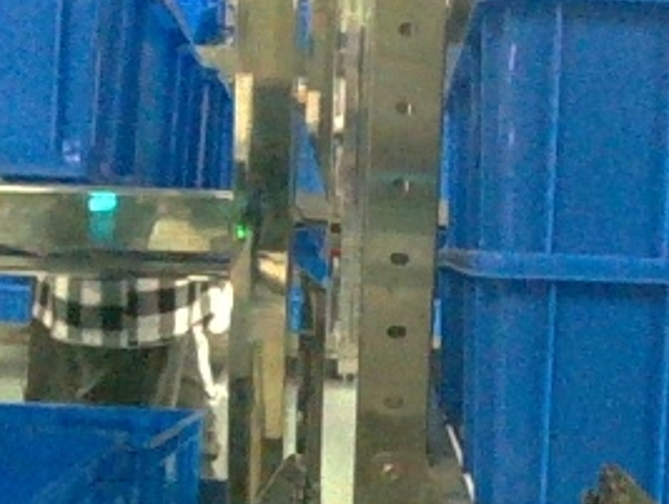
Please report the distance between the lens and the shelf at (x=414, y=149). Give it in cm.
67.0 cm.
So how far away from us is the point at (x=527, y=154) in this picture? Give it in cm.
57.5 cm.
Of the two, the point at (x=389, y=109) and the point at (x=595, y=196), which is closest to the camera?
The point at (x=595, y=196).
